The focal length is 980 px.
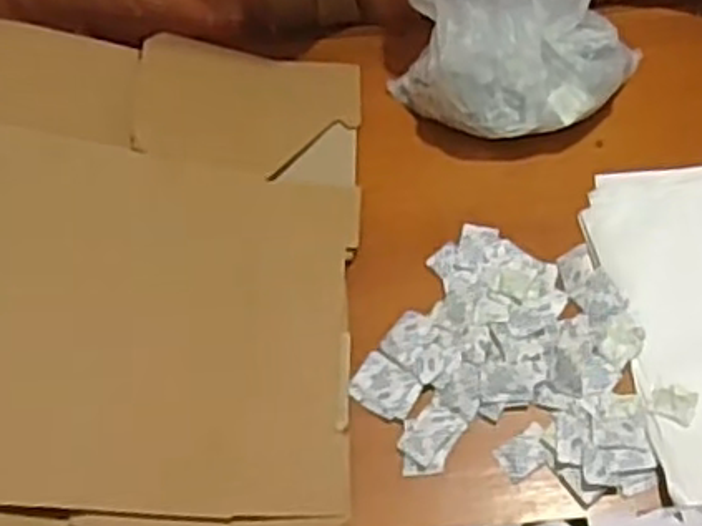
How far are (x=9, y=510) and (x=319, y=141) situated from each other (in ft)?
1.195

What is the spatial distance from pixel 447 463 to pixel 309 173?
0.883 feet

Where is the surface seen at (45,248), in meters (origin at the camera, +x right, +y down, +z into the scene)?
(-0.219, -0.014, 0.763)

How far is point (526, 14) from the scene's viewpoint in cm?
80.4

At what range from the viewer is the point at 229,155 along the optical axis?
2.753ft

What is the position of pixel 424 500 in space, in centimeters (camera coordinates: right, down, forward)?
(5.6, 16.8, 71.9)

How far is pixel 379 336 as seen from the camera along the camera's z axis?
777 mm

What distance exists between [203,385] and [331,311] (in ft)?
0.360

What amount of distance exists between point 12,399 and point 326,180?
28.8cm

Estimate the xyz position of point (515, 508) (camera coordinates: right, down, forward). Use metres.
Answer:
(0.121, 0.174, 0.708)

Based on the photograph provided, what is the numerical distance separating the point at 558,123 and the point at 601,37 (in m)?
0.085

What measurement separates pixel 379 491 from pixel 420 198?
9.74 inches

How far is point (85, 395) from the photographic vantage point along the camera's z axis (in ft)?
2.425

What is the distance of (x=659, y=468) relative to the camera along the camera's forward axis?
69.3 cm

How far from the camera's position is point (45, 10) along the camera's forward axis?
872 mm

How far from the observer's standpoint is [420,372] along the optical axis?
0.754 m

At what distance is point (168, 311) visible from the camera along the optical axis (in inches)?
30.83

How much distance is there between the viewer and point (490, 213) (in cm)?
82.4
